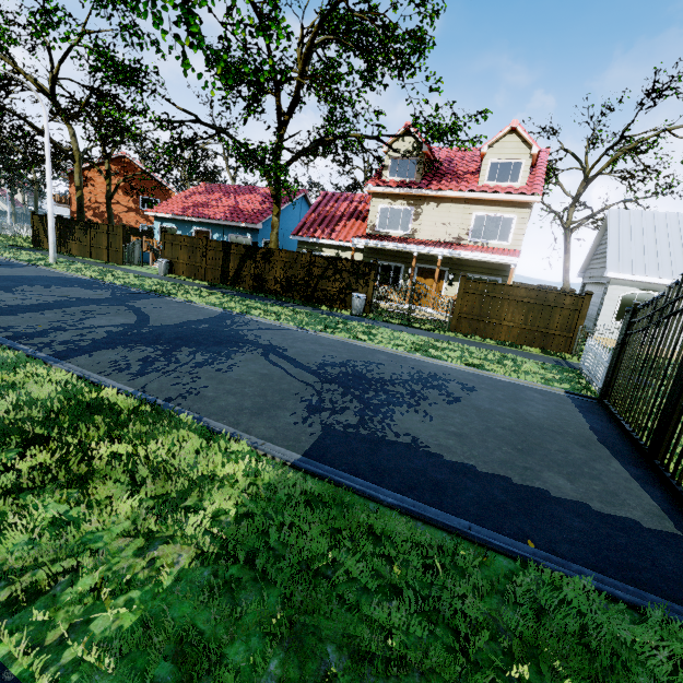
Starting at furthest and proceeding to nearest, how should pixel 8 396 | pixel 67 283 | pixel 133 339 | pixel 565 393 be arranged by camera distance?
1. pixel 67 283
2. pixel 565 393
3. pixel 133 339
4. pixel 8 396

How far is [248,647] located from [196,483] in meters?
1.88

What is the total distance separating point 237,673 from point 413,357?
29.9ft

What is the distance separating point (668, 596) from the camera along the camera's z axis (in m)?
3.34

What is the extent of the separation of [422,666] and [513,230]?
59.0 ft

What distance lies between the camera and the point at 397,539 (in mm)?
3463

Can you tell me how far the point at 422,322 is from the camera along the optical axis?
1528 centimetres

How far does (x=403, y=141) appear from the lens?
18132mm

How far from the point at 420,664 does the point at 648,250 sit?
783 inches

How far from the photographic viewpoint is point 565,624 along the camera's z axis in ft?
9.45

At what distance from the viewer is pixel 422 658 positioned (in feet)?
7.92

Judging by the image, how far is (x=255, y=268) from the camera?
1852 cm

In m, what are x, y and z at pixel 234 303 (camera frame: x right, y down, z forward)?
(-4.62, -1.66, 15.11)

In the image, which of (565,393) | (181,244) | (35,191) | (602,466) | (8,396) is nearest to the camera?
(8,396)

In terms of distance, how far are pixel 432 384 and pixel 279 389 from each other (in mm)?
3756

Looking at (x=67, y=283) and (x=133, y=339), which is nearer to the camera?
(x=133, y=339)

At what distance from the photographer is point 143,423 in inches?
196

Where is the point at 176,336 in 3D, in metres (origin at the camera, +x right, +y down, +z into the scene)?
(-4.42, -0.15, 9.40)

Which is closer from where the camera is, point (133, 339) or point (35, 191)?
point (133, 339)

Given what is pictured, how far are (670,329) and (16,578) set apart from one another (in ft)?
30.5

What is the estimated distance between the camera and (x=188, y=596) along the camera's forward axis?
2574mm

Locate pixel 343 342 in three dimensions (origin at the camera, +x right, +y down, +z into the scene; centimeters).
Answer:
(8, 3, 1136)

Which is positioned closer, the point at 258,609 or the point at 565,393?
the point at 258,609
